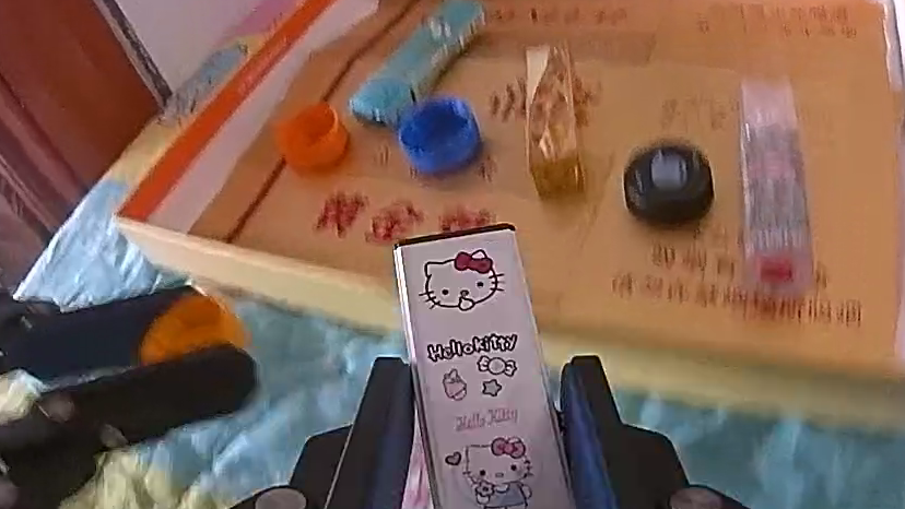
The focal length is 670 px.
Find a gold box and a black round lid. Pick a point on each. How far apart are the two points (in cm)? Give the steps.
Gold box: at (555, 123), depth ≈ 24.0 cm
Black round lid: at (670, 184), depth ≈ 20.8 cm
Difference in the image plane ≈ 4.0 cm
Depth difference = 24.0 - 20.8 = 3.2 cm
Total distance = √(difference in the image plane² + depth difference²) = √(4.0² + 3.2²) = 5.1 cm
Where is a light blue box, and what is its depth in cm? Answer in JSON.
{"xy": [419, 58], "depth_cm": 29.2}
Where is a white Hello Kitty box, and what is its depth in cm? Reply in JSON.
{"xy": [488, 435], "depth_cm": 10.9}
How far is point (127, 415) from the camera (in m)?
0.123
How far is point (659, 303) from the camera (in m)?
0.195
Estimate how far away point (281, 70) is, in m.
0.329
